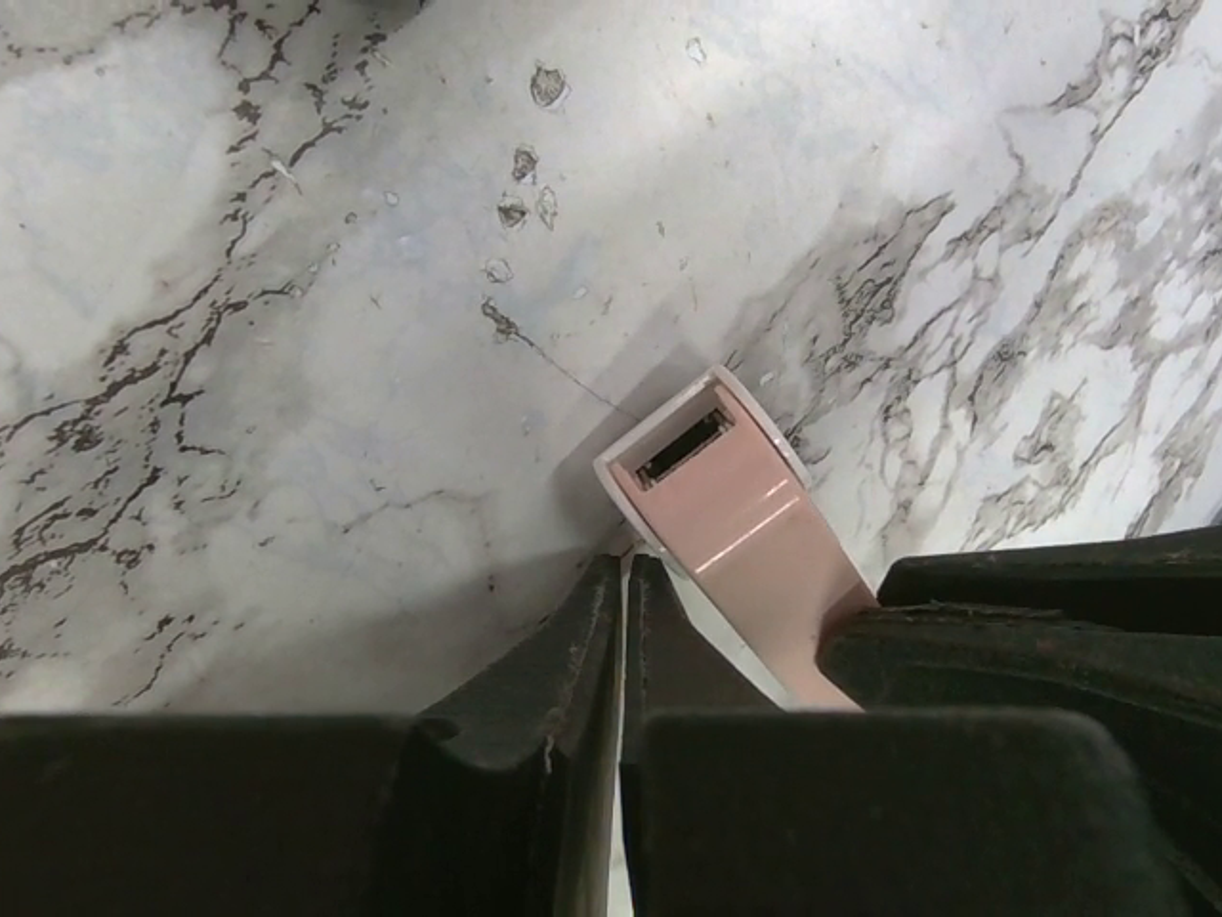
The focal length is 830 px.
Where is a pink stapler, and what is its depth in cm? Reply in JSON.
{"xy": [732, 501], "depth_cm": 12.5}
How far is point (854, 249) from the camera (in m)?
0.17
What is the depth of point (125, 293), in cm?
9.9
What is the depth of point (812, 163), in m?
0.16
